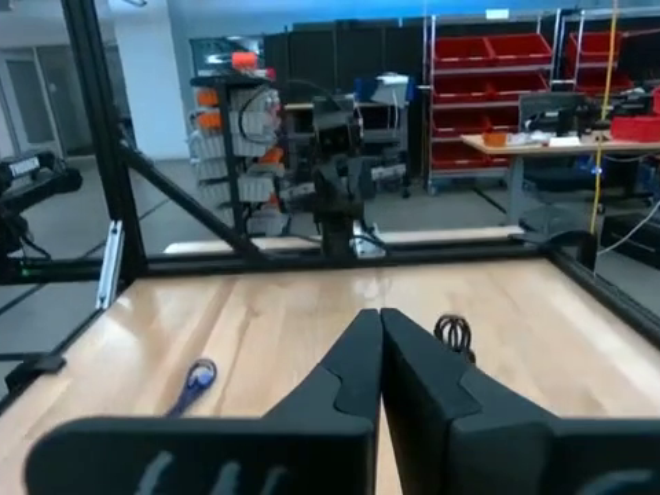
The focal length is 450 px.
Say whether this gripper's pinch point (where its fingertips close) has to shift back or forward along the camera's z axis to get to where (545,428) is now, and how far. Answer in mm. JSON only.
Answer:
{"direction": "back", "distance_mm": 73}

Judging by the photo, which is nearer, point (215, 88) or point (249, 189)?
point (215, 88)

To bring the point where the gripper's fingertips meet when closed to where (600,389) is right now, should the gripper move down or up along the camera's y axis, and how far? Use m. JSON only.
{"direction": "down", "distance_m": 0.123}

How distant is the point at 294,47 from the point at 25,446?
4.354 m

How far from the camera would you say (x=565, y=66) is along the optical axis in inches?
159.03

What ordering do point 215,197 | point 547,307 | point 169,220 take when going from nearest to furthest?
point 547,307
point 215,197
point 169,220

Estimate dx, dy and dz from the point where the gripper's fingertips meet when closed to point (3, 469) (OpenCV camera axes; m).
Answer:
(-0.299, 0.177, 0.279)

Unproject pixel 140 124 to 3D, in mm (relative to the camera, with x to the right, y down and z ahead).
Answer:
(-2152, -1401, 5062)

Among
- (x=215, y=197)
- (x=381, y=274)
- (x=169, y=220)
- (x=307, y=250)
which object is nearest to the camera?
(x=381, y=274)

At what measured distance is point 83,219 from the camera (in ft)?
13.459

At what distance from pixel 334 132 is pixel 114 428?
571 millimetres

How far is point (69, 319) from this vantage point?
239.6 centimetres

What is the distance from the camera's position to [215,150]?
2.666 metres

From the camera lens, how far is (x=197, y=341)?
57.2 cm

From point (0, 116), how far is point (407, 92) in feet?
14.404

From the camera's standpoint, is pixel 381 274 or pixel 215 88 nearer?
pixel 381 274

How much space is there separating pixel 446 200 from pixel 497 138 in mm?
1617

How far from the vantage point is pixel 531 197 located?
316.0 centimetres

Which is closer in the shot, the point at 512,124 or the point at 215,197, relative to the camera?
the point at 215,197

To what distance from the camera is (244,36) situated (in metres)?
4.612

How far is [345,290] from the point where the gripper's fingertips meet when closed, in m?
0.580

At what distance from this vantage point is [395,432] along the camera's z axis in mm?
88

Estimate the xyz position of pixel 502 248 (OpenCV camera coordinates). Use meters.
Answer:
(0.301, 0.001, 0.773)

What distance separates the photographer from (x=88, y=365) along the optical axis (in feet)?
1.757

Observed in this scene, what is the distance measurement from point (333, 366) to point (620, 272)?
2990 mm

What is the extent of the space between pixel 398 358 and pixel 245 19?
512.3 cm

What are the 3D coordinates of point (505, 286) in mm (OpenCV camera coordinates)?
(265, 59, 671)
